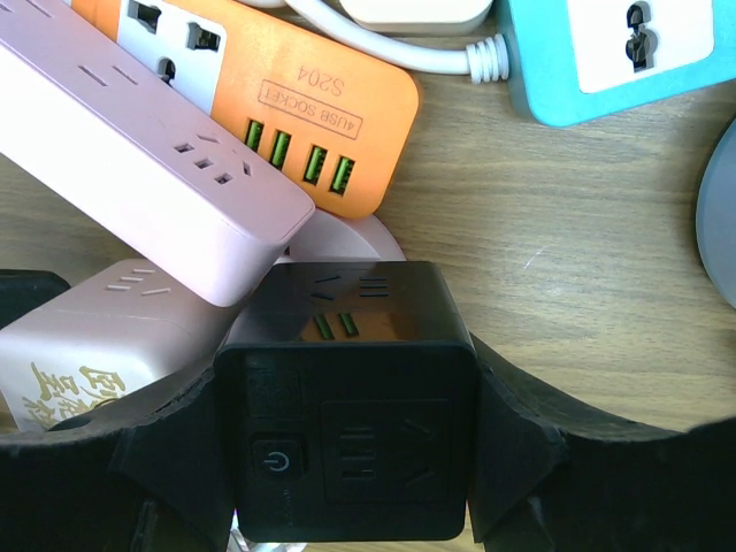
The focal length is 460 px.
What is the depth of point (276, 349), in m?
0.10
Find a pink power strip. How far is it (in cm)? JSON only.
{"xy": [93, 123], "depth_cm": 10.2}
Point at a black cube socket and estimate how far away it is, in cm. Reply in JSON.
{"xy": [346, 365], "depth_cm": 10.3}
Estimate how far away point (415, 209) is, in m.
0.18
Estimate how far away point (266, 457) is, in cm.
11.0
